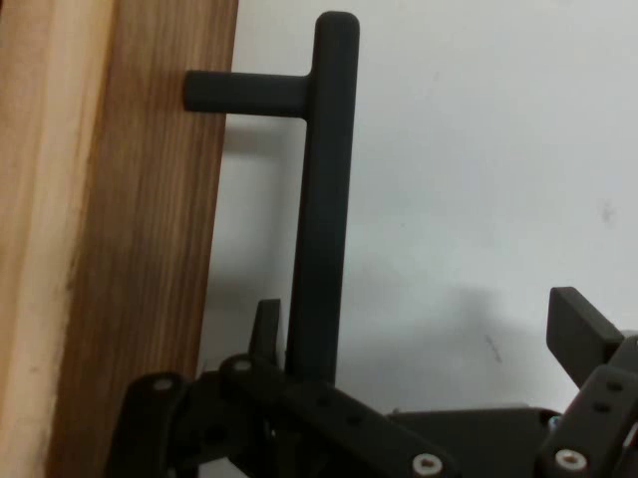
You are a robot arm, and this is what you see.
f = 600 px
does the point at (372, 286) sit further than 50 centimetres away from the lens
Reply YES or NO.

NO

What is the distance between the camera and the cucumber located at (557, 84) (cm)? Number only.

not in frame

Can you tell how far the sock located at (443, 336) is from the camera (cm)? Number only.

not visible

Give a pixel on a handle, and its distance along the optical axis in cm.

(325, 200), 16.9 centimetres

